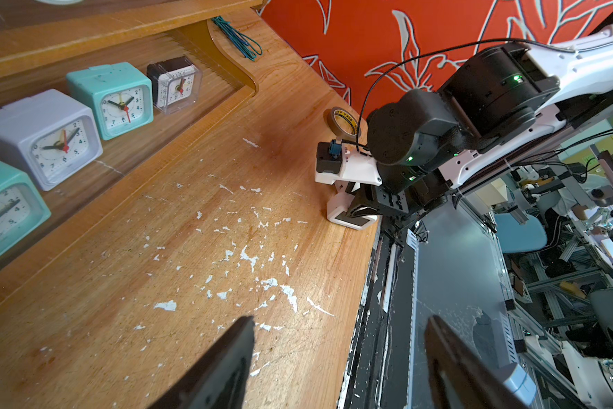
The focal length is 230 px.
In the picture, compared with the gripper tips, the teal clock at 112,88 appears higher.
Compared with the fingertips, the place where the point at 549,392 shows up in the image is lower.
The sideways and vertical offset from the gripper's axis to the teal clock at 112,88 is 22.4 cm to the left and 7.1 cm up.
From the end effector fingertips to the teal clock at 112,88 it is 30.1 cm.
